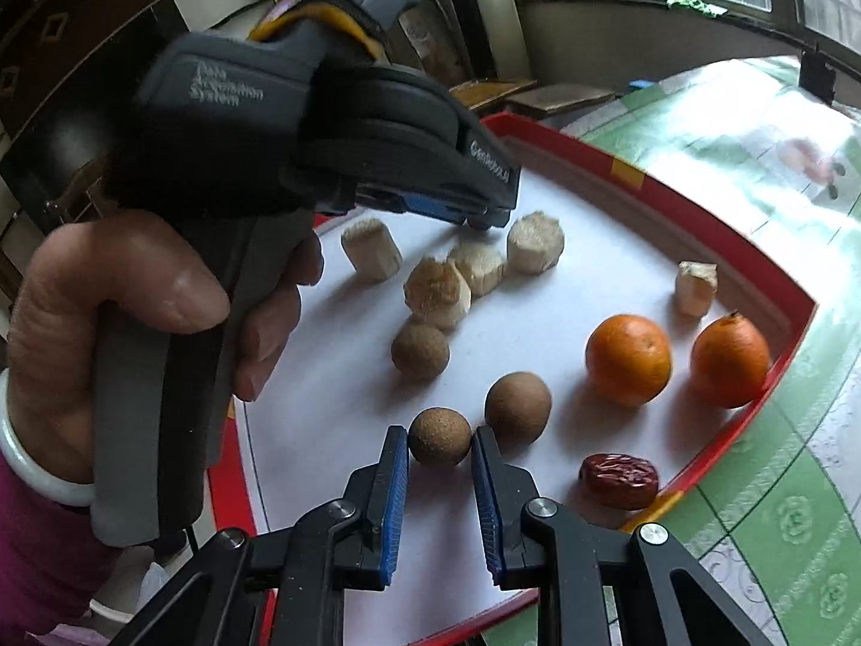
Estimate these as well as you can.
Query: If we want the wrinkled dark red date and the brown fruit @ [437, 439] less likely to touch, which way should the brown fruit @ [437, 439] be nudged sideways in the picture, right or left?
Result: left
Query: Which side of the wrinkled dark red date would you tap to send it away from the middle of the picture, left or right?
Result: left
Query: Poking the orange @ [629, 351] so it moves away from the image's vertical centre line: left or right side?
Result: left
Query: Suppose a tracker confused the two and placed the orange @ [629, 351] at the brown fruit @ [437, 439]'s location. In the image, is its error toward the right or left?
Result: left
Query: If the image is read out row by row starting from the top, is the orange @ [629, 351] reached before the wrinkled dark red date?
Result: yes
